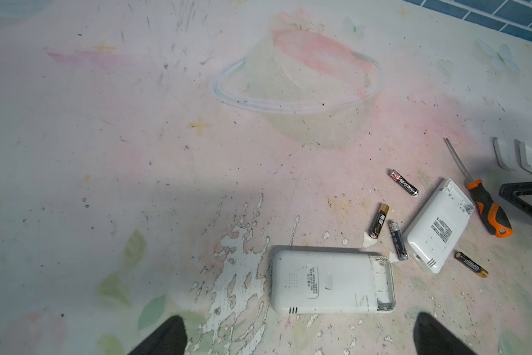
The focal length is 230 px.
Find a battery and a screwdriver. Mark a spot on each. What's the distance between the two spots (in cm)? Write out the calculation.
Battery: at (411, 189), depth: about 31.2 cm
Screwdriver: at (494, 218), depth: about 32.2 cm
Difference in the image plane: about 12.6 cm
Depth difference = 32.2 - 31.2 = 1.0 cm
Total distance = sqrt(difference in the image plane^2 + depth difference^2) = sqrt(12.6^2 + 1.0^2) = 12.6 cm
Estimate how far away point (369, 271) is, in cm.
24.7
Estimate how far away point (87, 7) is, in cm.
27.7
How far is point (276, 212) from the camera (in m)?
0.258
